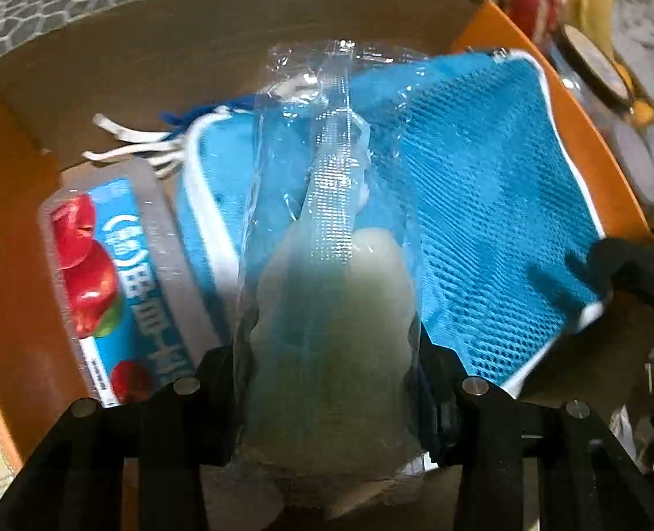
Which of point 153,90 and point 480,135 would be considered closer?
point 153,90

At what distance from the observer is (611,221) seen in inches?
6.76

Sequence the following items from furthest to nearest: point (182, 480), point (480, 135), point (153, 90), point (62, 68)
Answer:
point (480, 135) → point (153, 90) → point (62, 68) → point (182, 480)

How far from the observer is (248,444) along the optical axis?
77mm

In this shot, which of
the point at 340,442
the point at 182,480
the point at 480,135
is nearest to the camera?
the point at 182,480

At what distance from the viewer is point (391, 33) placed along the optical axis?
19.1 cm

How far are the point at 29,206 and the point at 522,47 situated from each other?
286 mm

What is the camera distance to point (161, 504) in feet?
0.149

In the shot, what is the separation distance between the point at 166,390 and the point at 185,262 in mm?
64

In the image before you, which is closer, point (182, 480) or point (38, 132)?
point (182, 480)

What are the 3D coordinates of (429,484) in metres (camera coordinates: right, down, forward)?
(0.049, 0.108, 0.146)

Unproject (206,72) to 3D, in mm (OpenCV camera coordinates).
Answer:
(-62, -97, 156)

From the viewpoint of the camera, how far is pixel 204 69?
153 mm

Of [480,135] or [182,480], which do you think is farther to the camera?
[480,135]

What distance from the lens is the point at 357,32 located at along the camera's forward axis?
17.9cm

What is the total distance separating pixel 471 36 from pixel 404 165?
0.140m

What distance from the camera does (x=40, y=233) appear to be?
0.113 m

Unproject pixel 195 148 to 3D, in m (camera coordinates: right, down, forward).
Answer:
(-0.056, -0.049, 0.140)

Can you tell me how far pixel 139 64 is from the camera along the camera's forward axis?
0.128m

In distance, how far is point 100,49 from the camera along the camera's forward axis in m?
0.109

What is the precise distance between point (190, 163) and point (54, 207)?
0.064 metres

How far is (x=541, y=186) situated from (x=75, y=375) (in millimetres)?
239

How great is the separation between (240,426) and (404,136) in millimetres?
148
